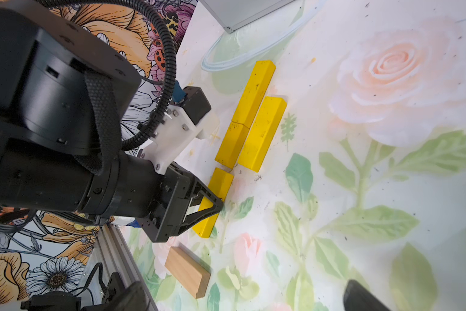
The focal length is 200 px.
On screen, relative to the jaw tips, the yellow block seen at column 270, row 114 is higher.
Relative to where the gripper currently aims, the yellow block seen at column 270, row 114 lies 3 centimeters to the right and 3 centimeters up.
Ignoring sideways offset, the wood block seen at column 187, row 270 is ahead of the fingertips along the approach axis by 13 centimeters.
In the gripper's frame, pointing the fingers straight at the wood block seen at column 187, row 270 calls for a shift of 8 centimeters to the left and 15 centimeters down.
